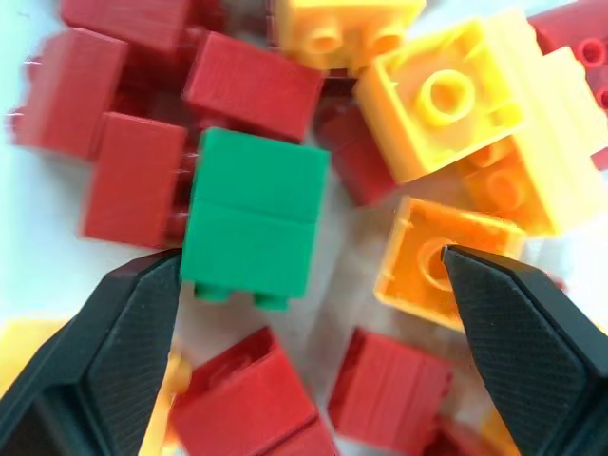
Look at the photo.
### between the spot at pixel [537, 141] and the spot at pixel [567, 438] which is further from camera
Answer in JSON.
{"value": "spot at pixel [537, 141]"}

### between the spot at pixel [581, 422] and the spot at pixel [53, 246] which is further from camera
Answer in JSON.
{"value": "spot at pixel [53, 246]"}

### i need the depth for the spot at pixel [182, 356]
Answer in cm. Answer in JSON.
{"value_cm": 11.3}

### Tell me if the spot at pixel [230, 370] is nearer to the camera than 23 cm. Answer in JSON.
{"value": true}

